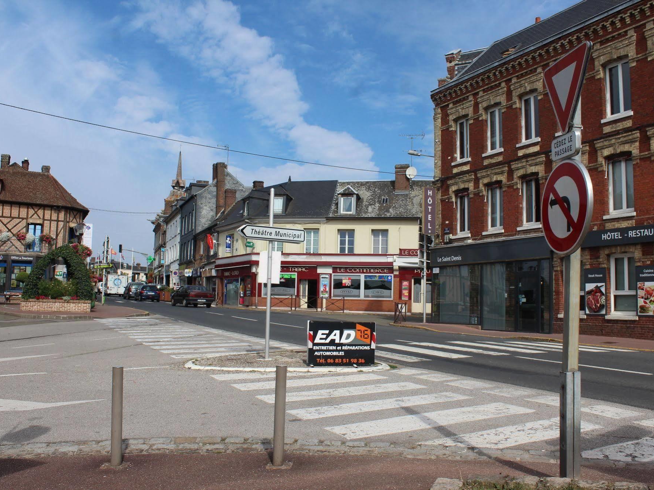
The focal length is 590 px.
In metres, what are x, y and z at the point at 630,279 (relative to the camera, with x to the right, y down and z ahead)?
(9.60, 1.10, 18.50)

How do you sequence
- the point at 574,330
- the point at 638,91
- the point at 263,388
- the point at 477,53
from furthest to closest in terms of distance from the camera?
the point at 477,53, the point at 638,91, the point at 263,388, the point at 574,330

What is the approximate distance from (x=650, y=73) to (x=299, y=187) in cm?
3066

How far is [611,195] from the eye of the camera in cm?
1911

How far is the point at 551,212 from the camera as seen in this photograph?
12.8 ft

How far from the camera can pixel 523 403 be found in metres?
7.44

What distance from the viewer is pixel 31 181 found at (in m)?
46.7

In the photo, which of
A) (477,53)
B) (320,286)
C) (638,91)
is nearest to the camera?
(638,91)

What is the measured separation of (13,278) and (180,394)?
41.7m

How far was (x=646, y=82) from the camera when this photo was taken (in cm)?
1801

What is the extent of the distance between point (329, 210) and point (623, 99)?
25.6 meters

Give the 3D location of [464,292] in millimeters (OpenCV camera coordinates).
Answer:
(5877, 2023, 25077)

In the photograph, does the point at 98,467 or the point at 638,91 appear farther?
the point at 638,91

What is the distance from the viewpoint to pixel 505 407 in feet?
23.7

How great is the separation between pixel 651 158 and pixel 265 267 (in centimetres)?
1330

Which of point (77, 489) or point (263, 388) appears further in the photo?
point (263, 388)

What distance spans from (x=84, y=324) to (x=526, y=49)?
62.7 ft

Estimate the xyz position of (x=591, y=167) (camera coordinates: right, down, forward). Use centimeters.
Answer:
(883, -258, 1954)

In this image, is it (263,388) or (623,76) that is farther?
(623,76)

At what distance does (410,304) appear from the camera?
39.8 m

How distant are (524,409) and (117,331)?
568 inches

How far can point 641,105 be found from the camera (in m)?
18.1

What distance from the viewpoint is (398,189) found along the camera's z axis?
43044 mm
